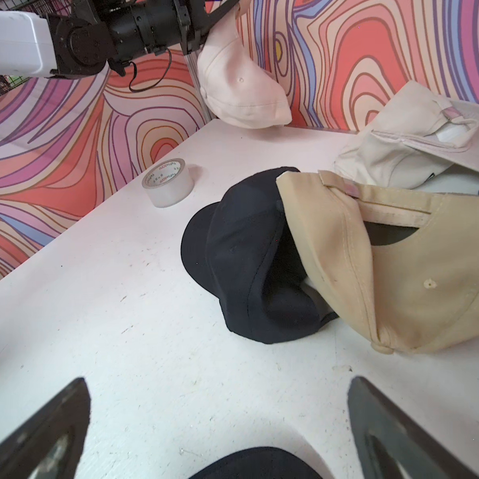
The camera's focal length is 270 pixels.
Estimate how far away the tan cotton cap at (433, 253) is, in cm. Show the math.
True size ~ 13.5 cm
Opposite edges: (419, 352), (442, 193)
Size in the image = sqrt((442 - 419)**2 + (352 - 193)**2) = 161 px
Distance from the camera = focal length * true size / size in the image = 270 * 13.5 / 161 = 22.6 cm
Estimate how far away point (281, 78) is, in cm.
57.9
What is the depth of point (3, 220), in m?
0.598
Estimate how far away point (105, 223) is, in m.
0.582
